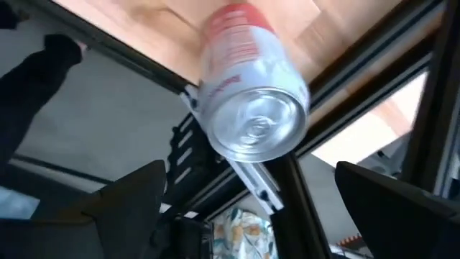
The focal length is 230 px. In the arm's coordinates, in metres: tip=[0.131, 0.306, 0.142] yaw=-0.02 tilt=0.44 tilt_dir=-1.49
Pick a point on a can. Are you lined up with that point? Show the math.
Can: pixel (251, 101)
Where the gripper would land: (251, 128)
Offset right in the picture: about 0.000 m
Offset up in the picture: about 0.018 m
Picture right, in the arm's axes = (cos(yaw), sin(yaw)) = (cos(-0.02), sin(-0.02)) = (1.000, -0.020)
Picture up, in the arm's axes = (-sin(yaw), cos(yaw)) = (0.020, 1.000)
Move = offset right * picture right + offset up * picture up = 0.000 * (1.000, -0.020) + 0.018 * (0.020, 1.000) = (0.000, 0.018) m
Target = tip + move = (0.131, 0.306) + (0.000, 0.018) = (0.131, 0.324) m
Length of the move = sqrt(0.000^2 + 0.018^2) = 0.018 m
Lined up (within 0.02 m)? 0.018 < 0.02, so yes
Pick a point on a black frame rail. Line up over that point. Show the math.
Black frame rail: pixel (293, 193)
Where the gripper would land: (251, 128)
Offset right in the picture: about 0.048 m
Offset up in the picture: about -0.108 m
Picture right, in the arm's axes = (cos(yaw), sin(yaw)) = (cos(-0.02), sin(-0.02)) = (1.000, -0.020)
Picture up, in the arm's axes = (-sin(yaw), cos(yaw)) = (0.020, 1.000)
Move = offset right * picture right + offset up * picture up = 0.048 * (1.000, -0.020) + (-0.108) * (0.020, 1.000) = (0.046, -0.109) m
Target = tip + move = (0.131, 0.306) + (0.046, -0.109) = (0.177, 0.197) m
Length of the move = sqrt(0.046^2 + (-0.109)^2) = 0.118 m
Already lined up (within 0.02 m)? 0.118 >= 0.02, so no
